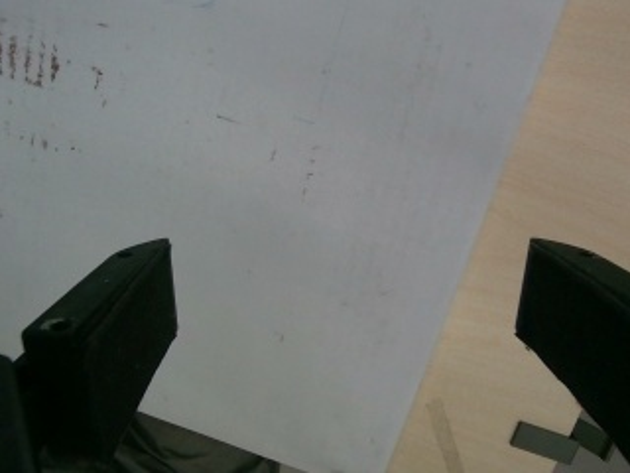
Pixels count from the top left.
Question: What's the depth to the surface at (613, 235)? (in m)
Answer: 0.286

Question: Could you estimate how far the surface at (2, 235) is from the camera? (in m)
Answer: 0.326

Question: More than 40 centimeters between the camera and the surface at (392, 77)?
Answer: No

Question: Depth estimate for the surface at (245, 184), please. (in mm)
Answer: 294

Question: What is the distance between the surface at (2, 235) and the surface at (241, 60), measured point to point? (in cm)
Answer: 23.1

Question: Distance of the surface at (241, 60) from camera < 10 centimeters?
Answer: No

